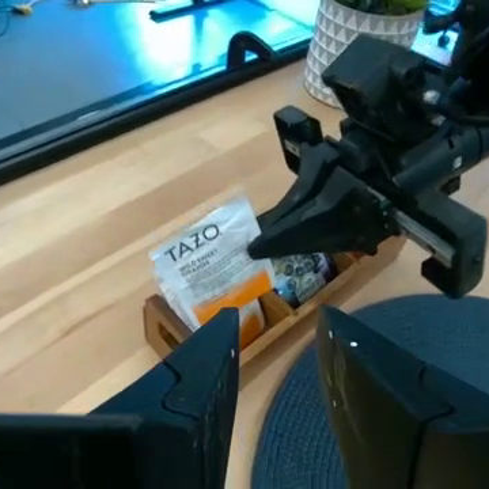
> is the white-and-orange tea sachet @ (208, 258) left of the jaws
(Y/N)
Y
> How far in front of the tool tip does the white-and-orange tea sachet @ (208, 258) sit along the gripper's axis, ignoring sideways offset, in millimeters? Leave out the unit.
178
